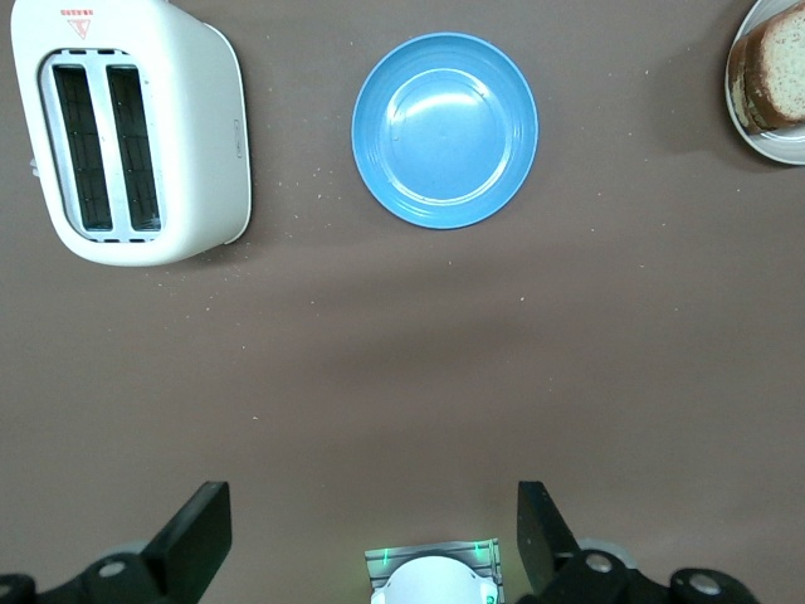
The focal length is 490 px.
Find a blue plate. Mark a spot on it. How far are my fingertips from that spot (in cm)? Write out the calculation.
Where the fingertips would meet: at (376, 492), depth ≈ 16.4 cm
Blue plate: at (445, 126), depth ≈ 53.2 cm
Forward = object depth - fingertip depth = 53.2 - 16.4 = 36.8 cm
Right of the fingertips ≈ 5.3 cm
Down from the fingertips ≈ -26.0 cm
Distance = √(forward² + right² + down²) = √(36.8² + 5.3² + (-26.0)²) = 45.4 cm
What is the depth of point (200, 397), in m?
0.638
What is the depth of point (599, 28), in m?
0.509
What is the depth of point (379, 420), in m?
0.647
